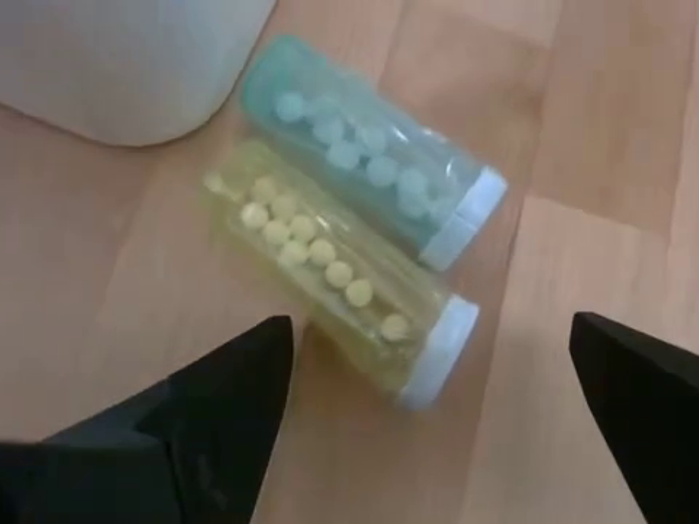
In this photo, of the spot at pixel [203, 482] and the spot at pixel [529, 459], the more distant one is the spot at pixel [529, 459].
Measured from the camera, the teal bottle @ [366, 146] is 0.11 m away.
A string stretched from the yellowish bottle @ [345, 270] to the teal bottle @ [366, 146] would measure 0.03 m.
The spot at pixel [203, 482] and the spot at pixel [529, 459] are 0.08 m apart.
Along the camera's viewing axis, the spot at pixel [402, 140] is 0.11 m out.
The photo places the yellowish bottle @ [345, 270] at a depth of 0.10 m.
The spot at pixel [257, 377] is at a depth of 0.09 m.
